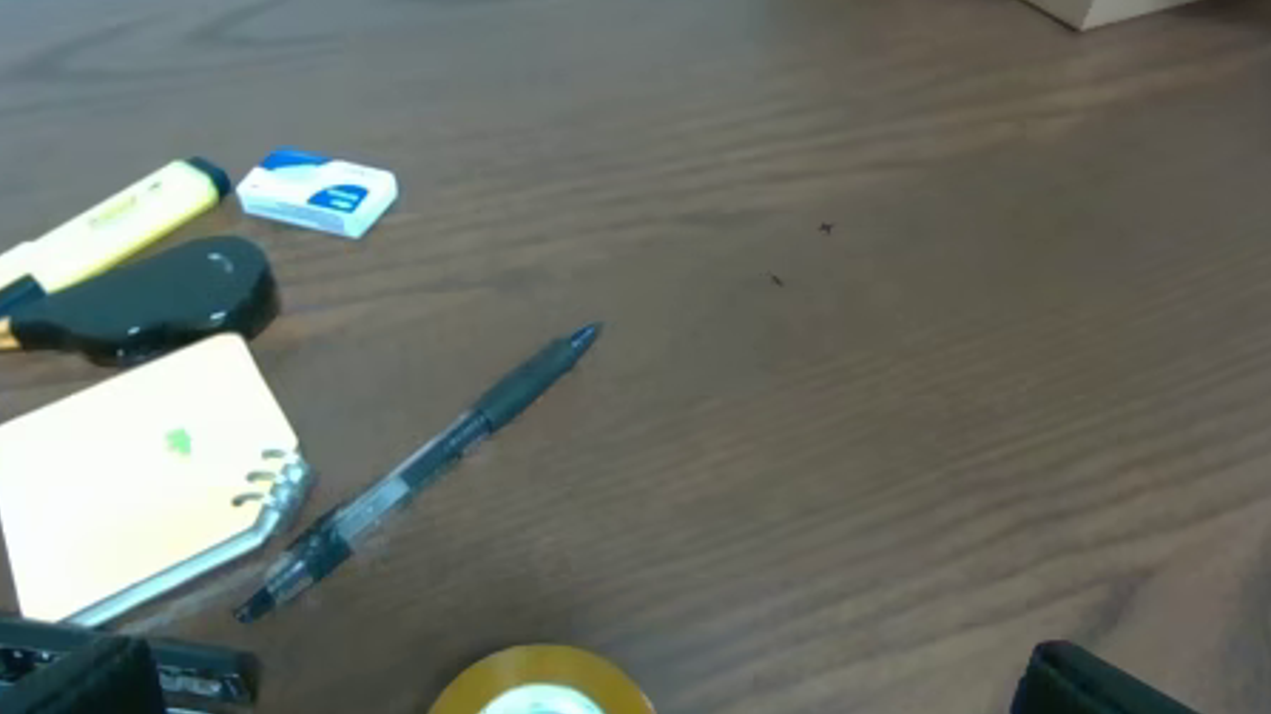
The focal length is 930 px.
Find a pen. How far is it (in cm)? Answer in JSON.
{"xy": [339, 530], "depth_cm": 25.9}
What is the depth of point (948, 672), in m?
0.233
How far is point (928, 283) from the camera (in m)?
0.335
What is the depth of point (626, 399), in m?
0.298
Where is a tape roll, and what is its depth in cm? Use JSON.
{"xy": [530, 689], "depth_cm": 21.4}
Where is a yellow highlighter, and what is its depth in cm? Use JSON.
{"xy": [55, 260], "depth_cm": 33.1}
